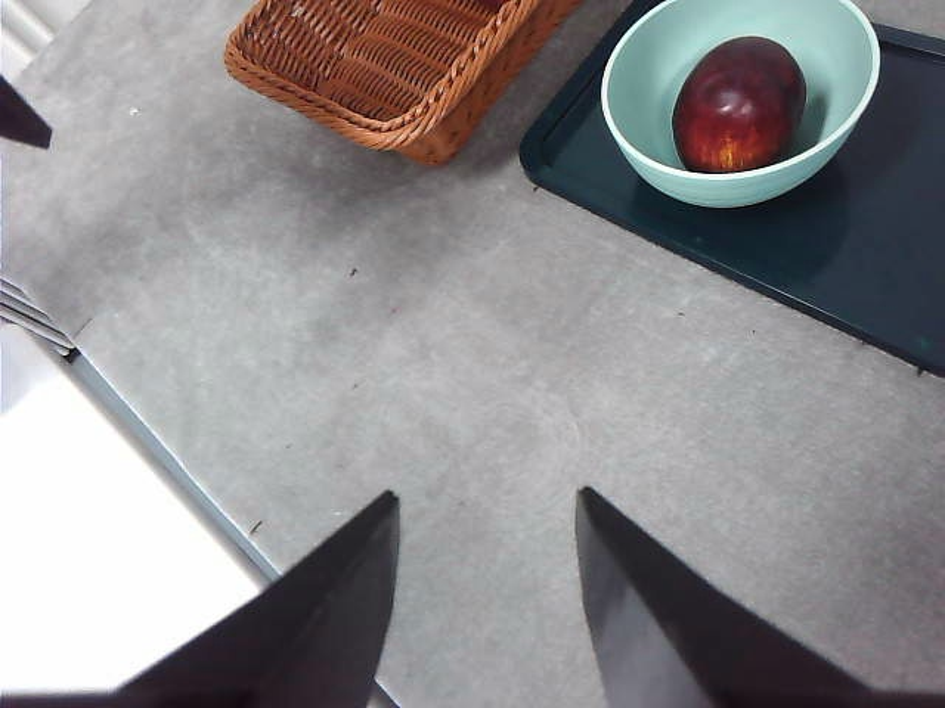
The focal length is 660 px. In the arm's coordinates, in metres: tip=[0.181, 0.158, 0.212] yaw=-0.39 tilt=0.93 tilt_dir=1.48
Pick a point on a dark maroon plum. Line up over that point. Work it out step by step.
Dark maroon plum: at (739, 105)
Going straight down, the gripper lands at: (645, 627)
Error right in the image ≈ 0.074 m
Error up in the image ≈ 0.207 m
Image right, in the arm's axes = (cos(yaw), sin(yaw)) = (cos(-0.39), sin(-0.39)) = (0.925, -0.380)
Image up, in the arm's axes = (-sin(yaw), cos(yaw)) = (0.380, 0.925)
Move = error right · image right + error up · image up = 0.074 · (0.925, -0.380) + 0.207 · (0.380, 0.925) = (0.147, 0.163) m
New position = tip + move = (0.181, 0.158) + (0.147, 0.163) = (0.328, 0.321) m
Length of the move = √(0.147² + 0.163²) = 0.219 m
Lined up before the move (within 0.02 m)? 0.219 ≥ 0.02, so no
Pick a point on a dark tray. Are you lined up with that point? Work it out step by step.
Dark tray: at (827, 251)
Going straight down, the gripper lands at: (645, 627)
Error right in the image ≈ 0.104 m
Error up in the image ≈ 0.162 m
Image right, in the arm's axes = (cos(yaw), sin(yaw)) = (cos(-0.39), sin(-0.39)) = (0.925, -0.380)
Image up, in the arm's axes = (-sin(yaw), cos(yaw)) = (0.380, 0.925)
Move = error right · image right + error up · image up = 0.104 · (0.925, -0.380) + 0.162 · (0.380, 0.925) = (0.158, 0.110) m
New position = tip + move = (0.181, 0.158) + (0.158, 0.110) = (0.339, 0.268) m
Length of the move = √(0.158² + 0.110²) = 0.193 m
Lined up (within 0.02 m)? 0.193 ≥ 0.02, so no
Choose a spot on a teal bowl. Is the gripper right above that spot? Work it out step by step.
Teal bowl: at (637, 87)
Going straight down, the gripper lands at: (645, 627)
Error right in the image ≈ 0.031 m
Error up in the image ≈ 0.251 m
Image right, in the arm's axes = (cos(yaw), sin(yaw)) = (cos(-0.39), sin(-0.39)) = (0.925, -0.380)
Image up, in the arm's axes = (-sin(yaw), cos(yaw)) = (0.380, 0.925)
Move = error right · image right + error up · image up = 0.031 · (0.925, -0.380) + 0.251 · (0.380, 0.925) = (0.124, 0.220) m
New position = tip + move = (0.181, 0.158) + (0.124, 0.220) = (0.305, 0.378) m
Length of the move = √(0.124² + 0.220²) = 0.253 m
Lined up (within 0.02 m)? 0.253 ≥ 0.02, so no
